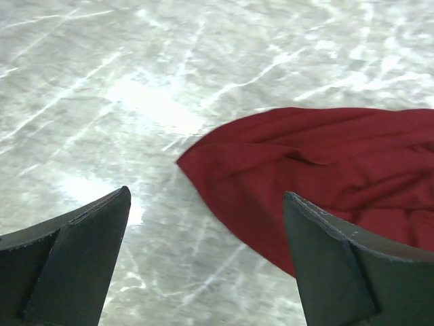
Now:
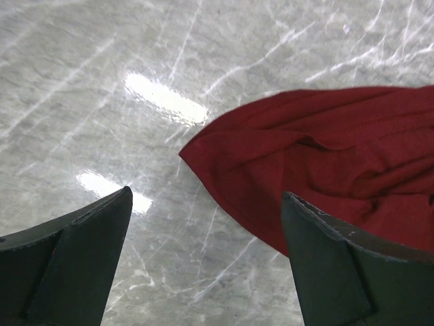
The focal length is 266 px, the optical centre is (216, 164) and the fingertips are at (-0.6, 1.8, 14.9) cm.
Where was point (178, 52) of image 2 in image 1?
[179, 68]
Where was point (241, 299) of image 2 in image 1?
[228, 304]
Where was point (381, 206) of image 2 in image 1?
[362, 218]
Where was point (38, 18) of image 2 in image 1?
[50, 30]
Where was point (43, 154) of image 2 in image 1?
[45, 157]
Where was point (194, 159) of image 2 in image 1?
[189, 167]
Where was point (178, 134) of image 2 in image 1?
[176, 143]
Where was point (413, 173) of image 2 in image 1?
[391, 189]
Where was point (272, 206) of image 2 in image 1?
[262, 215]
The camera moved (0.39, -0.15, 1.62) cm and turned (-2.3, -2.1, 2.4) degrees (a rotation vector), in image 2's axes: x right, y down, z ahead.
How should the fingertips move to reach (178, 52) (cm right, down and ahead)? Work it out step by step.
In image 1: (179, 68)
Lens distortion: small
Without the rotation = (179, 68) rotated by (2.3, 2.1, -2.4) degrees = (184, 58)
Shift in x = 184 - 178 = 6 px, too small to triangulate
Depth ≈ 24.5 cm
Right of the camera = (x - centre x) × depth / focal length = (178 - 216) × 24.5 / 266 = -3.5 cm
Down from the camera = (y - centre y) × depth / focal length = (52 - 164) × 24.5 / 266 = -10.3 cm
From the fingertips = (right, down, depth) - fingertips = (-3.5, -10.3, 24.5) - (-0.6, 1.8, 14.9) = (-2.9, -12.1, 9.6) cm
Between the fingers? no
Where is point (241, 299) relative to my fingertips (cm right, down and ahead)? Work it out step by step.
In image 1: (228, 304)
Lens distortion: small
Without the rotation = (228, 304) rotated by (2.3, 2.1, -2.4) degrees = (243, 290)
Shift in y = 290 - 299 = -9 px, too small to triangulate
Depth ≈ 27.4 cm
Right of the camera = (x - centre x) × depth / focal length = (241 - 216) × 27.4 / 266 = 2.6 cm
Down from the camera = (y - centre y) × depth / focal length = (299 - 164) × 27.4 / 266 = 13.9 cm
From the fingertips = (right, down, depth) - fingertips = (2.6, 13.9, 27.4) - (-0.6, 1.8, 14.9) = (3.2, 12.1, 12.5) cm
Between the fingers? no
